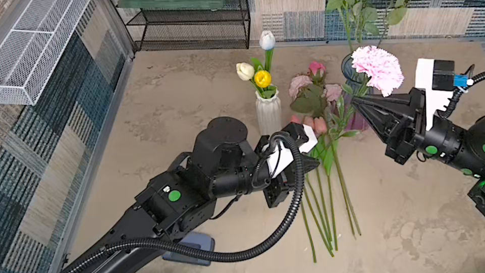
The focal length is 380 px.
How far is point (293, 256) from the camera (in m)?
0.832
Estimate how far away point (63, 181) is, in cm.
91.5
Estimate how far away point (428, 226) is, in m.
0.870
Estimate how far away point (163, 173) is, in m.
0.544
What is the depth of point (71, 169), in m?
0.951
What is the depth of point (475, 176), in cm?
53.0
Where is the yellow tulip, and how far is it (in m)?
(263, 78), 0.737 m
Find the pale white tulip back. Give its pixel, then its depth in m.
(267, 42), 0.814 m
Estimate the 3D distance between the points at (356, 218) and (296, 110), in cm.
32.3
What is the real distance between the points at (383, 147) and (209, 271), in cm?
51.0
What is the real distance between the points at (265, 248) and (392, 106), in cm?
24.8
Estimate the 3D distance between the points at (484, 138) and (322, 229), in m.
0.507
